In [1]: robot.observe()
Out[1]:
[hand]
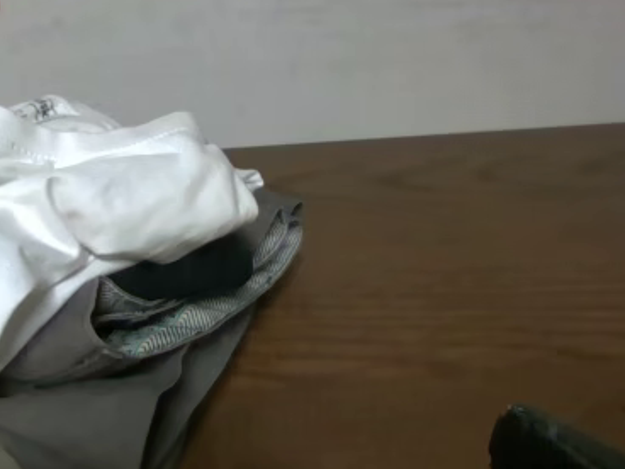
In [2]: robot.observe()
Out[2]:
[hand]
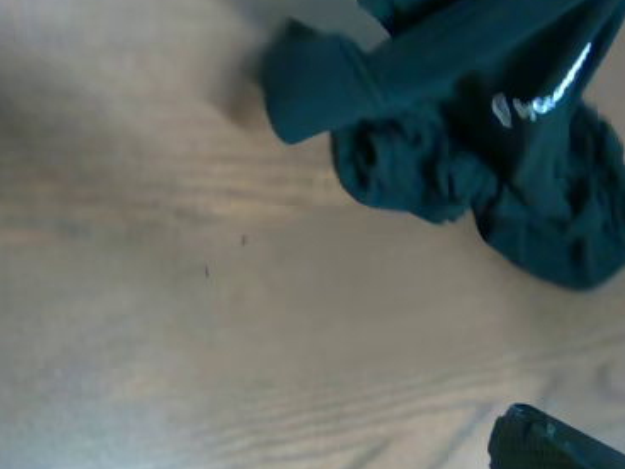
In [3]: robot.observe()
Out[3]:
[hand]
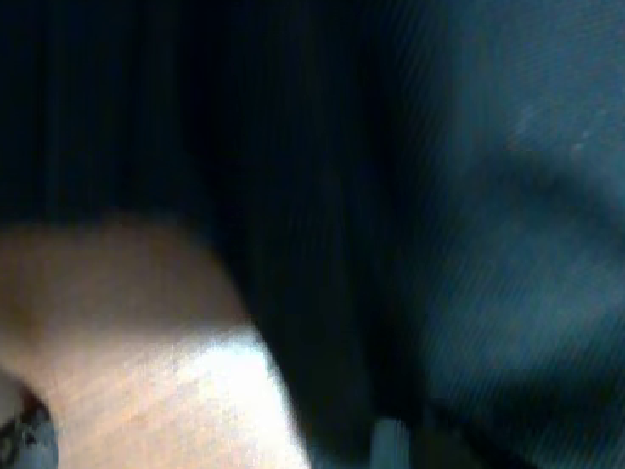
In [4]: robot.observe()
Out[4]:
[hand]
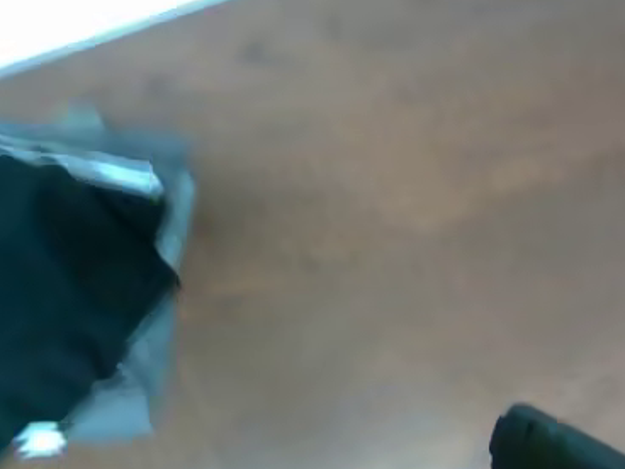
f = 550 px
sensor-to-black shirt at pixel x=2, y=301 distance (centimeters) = 30.9
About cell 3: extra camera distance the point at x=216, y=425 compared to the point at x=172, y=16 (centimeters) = 3.1
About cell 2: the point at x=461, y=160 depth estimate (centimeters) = 50.9
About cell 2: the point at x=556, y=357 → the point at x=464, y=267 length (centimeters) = 12.2
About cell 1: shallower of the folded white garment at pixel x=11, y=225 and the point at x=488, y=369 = folded white garment at pixel x=11, y=225
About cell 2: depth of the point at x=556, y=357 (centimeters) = 52.9
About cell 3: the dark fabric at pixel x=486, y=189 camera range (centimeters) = 8.6
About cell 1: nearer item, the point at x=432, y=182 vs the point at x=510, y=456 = point at x=510, y=456
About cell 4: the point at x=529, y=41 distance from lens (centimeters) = 60.9
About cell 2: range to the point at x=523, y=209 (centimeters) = 54.5
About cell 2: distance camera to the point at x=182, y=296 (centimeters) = 36.3
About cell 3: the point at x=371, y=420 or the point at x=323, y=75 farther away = point at x=371, y=420
